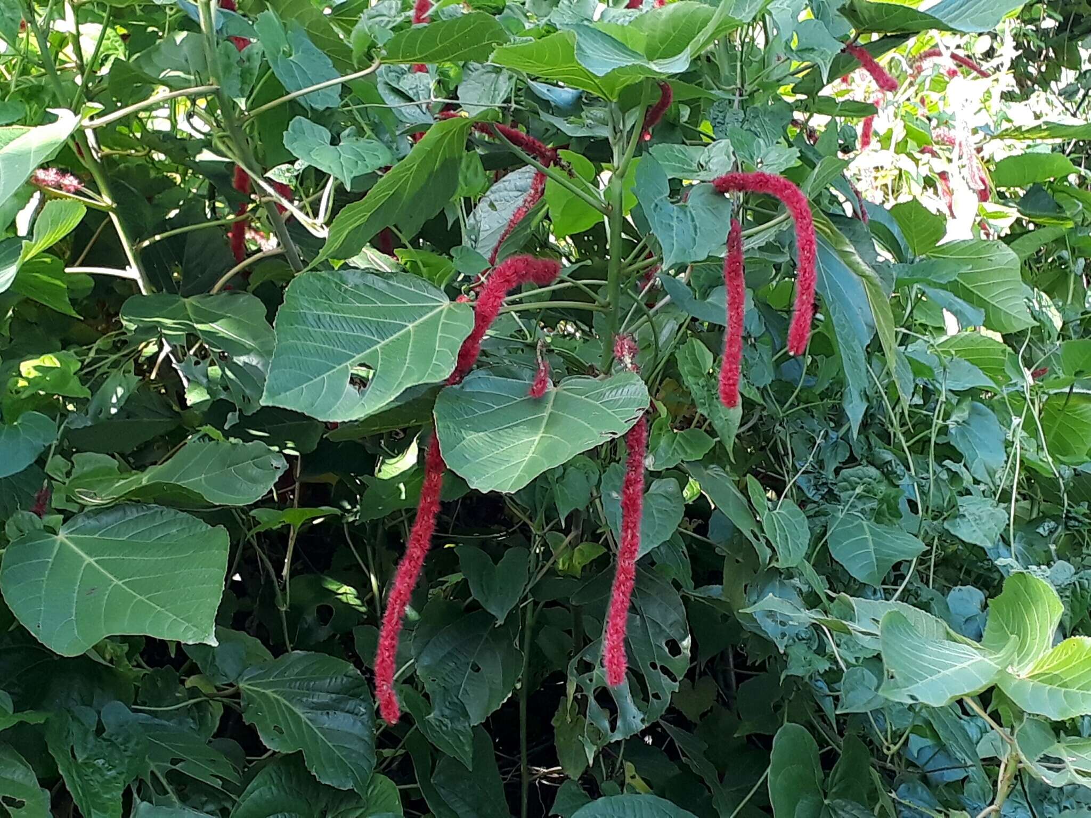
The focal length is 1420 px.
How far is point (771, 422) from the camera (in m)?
1.261
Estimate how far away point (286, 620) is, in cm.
136.1
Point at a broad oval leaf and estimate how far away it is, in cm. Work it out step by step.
Position in the image: (529, 423)
Opposite edges: (440, 443), (647, 401)
Apparent span = √((647 − 440)² + (443 − 401)²) = 211 px
Real span ≈ 14.2 cm
Distance = focal length × real span / apparent span = 1420 × 14.2 / 211 = 95.6 cm
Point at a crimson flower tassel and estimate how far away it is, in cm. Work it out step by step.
Position in the image: (438, 468)
Opposite edges: (379, 710), (513, 259)
Apparent span = √((513 − 379)² + (710 − 259)²) = 470 px
Real span ≈ 32.6 cm
Distance = focal length × real span / apparent span = 1420 × 32.6 / 470 = 98.5 cm
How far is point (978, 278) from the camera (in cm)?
130.9
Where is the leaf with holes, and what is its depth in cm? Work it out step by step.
Position in the image: (360, 342)
Opposite edges: (270, 368), (471, 311)
Apparent span = √((471 − 270)² + (368 − 311)²) = 209 px
Real span ≈ 14.1 cm
Distance = focal length × real span / apparent span = 1420 × 14.1 / 209 = 95.8 cm
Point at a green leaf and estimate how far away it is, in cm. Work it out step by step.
Position in the image: (195, 478)
Opposite edges: (78, 493), (287, 465)
Apparent span = √((287 − 78)² + (493 − 465)²) = 211 px
Real span ≈ 16.0 cm
Distance = focal length × real span / apparent span = 1420 × 16.0 / 211 = 107.7 cm
